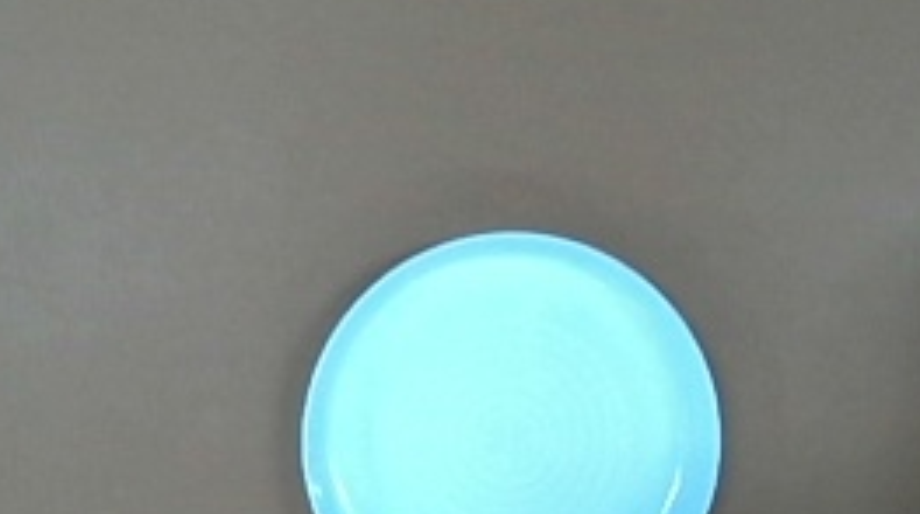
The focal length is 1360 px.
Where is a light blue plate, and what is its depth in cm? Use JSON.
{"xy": [515, 410], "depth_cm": 61.5}
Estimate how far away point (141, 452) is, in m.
0.616
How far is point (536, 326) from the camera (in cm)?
61.3
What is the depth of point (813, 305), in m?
0.623
